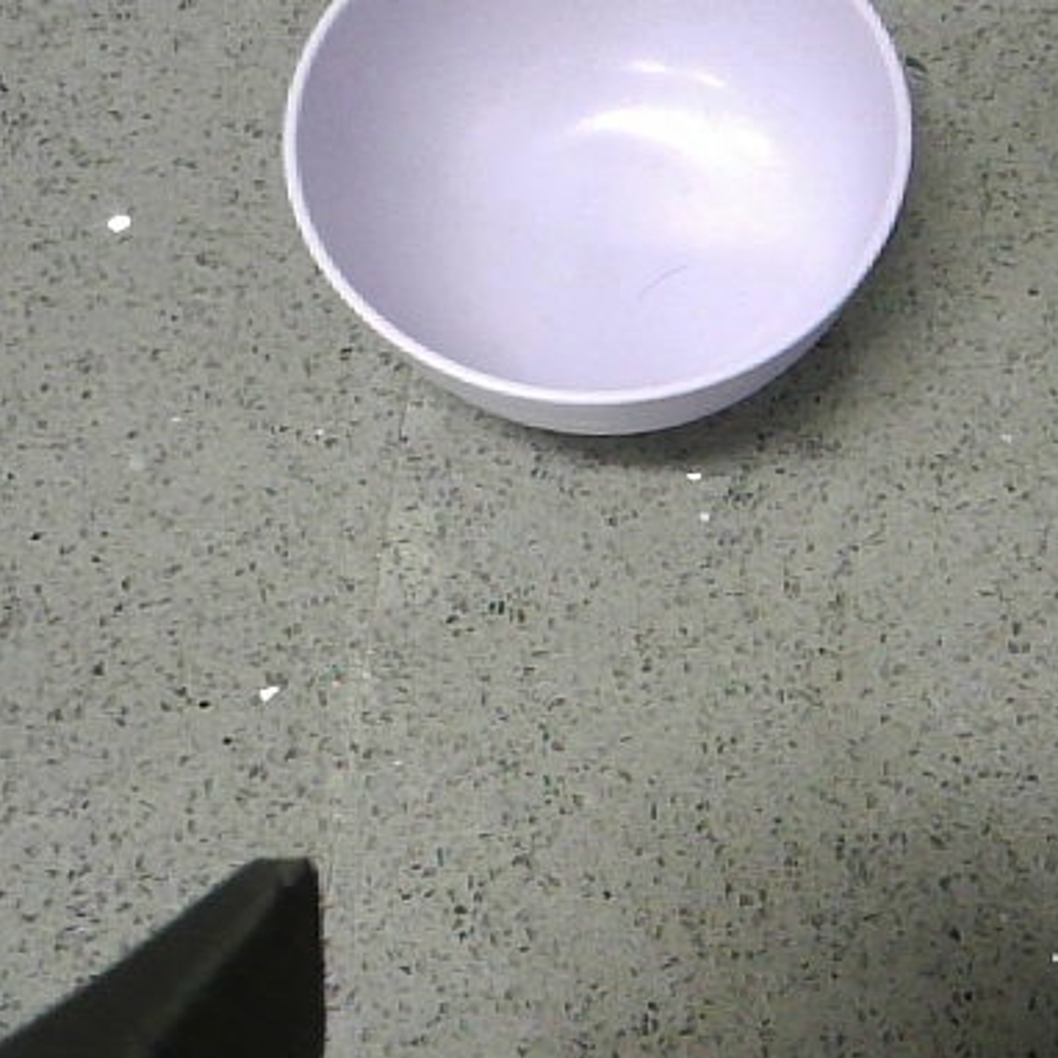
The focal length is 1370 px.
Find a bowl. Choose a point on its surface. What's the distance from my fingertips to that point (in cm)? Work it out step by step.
Where the fingertips would meet: at (705, 962), depth ≈ 12.0 cm
Bowl: at (602, 195), depth ≈ 34.4 cm
Forward = object depth - fingertip depth = 34.4 - 12.0 = 22.4 cm
Right of the fingertips ≈ -2.6 cm
Down from the fingertips ≈ -13.7 cm
Straight-line distance = sqrt(forward^2 + right^2 + down^2) = sqrt(22.4^2 + (-2.6)^2 + (-13.7)^2) = 26.4 cm
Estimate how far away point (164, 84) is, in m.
0.367
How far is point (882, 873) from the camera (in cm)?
29.9
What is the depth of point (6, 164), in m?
0.359
